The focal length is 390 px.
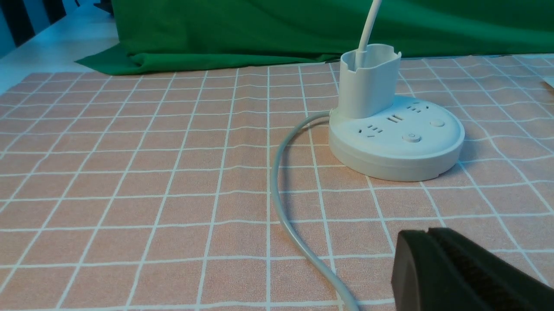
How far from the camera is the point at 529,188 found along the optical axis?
0.365m

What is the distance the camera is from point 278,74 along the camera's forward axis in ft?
1.991

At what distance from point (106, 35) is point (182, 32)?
0.833 ft

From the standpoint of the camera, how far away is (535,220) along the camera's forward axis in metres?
0.331

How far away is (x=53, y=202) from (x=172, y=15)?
38.0cm

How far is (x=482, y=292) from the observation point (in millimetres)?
90

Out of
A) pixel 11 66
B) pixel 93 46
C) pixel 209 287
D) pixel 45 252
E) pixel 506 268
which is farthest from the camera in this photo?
pixel 93 46

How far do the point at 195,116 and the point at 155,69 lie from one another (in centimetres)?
17.7

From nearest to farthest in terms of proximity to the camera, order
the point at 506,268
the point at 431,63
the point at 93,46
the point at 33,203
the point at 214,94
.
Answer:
the point at 506,268 → the point at 33,203 → the point at 214,94 → the point at 431,63 → the point at 93,46

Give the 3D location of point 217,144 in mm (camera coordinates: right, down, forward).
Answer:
(-70, -19, 447)

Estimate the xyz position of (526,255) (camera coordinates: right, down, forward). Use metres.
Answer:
(0.189, 0.073, 0.300)

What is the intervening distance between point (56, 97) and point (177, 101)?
179mm

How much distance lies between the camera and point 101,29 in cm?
83.6

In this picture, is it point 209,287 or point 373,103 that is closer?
point 209,287

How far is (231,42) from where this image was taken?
65.1cm

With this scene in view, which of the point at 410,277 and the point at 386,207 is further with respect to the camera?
the point at 386,207

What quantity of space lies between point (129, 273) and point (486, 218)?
11.64 inches

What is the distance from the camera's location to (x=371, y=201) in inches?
14.03

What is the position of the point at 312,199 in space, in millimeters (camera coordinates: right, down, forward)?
(31, 36, 362)

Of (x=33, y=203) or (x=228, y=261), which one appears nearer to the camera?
(x=228, y=261)

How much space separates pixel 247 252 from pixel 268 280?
0.032 m

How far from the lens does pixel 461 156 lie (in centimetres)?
41.2

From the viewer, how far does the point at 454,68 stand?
23.46 inches
